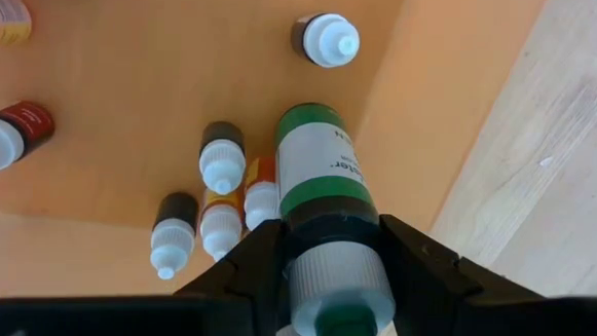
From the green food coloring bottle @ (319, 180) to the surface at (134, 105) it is 0.097 m.
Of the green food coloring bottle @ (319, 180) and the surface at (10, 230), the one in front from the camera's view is the green food coloring bottle @ (319, 180).
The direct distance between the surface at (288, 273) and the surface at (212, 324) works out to 0.042 m.
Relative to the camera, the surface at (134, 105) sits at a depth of 0.142 m.
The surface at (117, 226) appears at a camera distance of 0.165 m.
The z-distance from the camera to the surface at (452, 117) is 0.176 m.
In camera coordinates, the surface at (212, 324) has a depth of 0.039 m.
